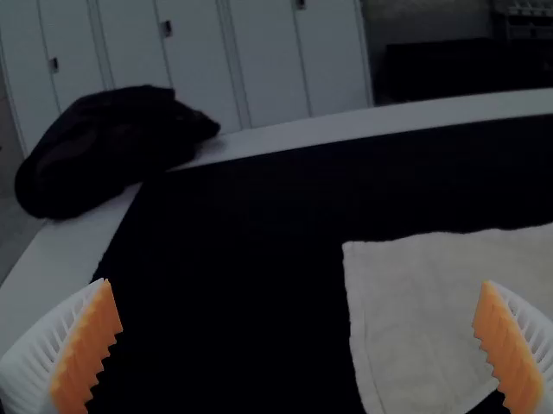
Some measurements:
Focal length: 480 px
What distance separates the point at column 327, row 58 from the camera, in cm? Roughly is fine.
Maybe 342 centimetres.
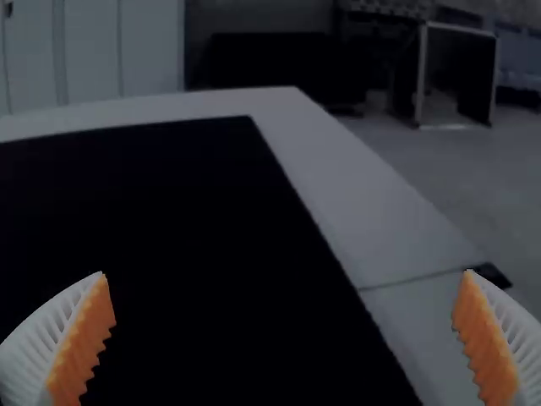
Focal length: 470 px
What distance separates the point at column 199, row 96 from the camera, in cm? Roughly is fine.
Maybe 106 centimetres.
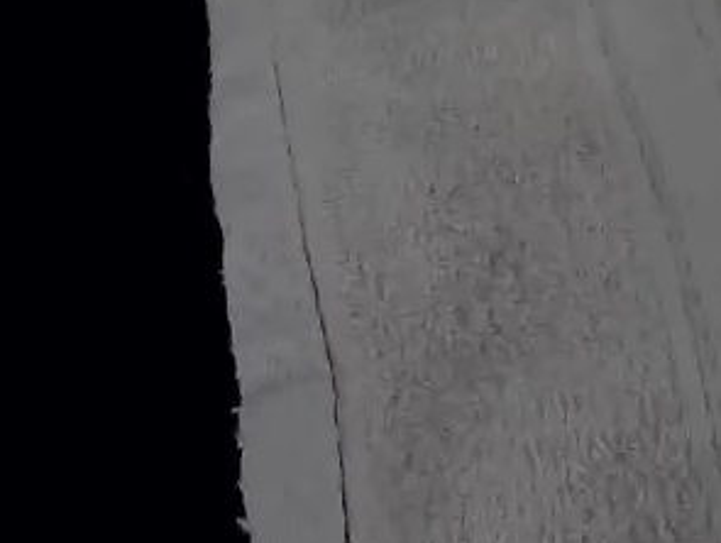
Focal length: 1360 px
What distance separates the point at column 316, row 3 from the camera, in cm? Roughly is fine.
Maybe 23 centimetres.
